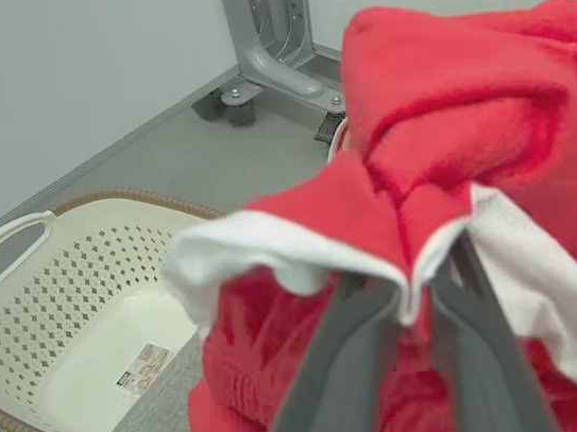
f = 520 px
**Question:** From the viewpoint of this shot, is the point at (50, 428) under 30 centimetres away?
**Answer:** nope

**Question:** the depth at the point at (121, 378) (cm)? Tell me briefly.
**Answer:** The depth of the point at (121, 378) is 63.4 centimetres.

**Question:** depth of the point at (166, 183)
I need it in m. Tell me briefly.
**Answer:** The estimated depth of the point at (166, 183) from the camera is 0.847 metres.

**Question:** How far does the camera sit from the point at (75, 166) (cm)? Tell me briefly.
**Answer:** The point at (75, 166) sits 75.5 centimetres from the camera.

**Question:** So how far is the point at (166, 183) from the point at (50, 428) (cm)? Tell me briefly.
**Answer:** Between the point at (166, 183) and the point at (50, 428), the distance is 38.2 centimetres.

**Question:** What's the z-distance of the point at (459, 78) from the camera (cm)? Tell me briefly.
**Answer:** In this image, the depth of the point at (459, 78) is roughly 10.7 centimetres.

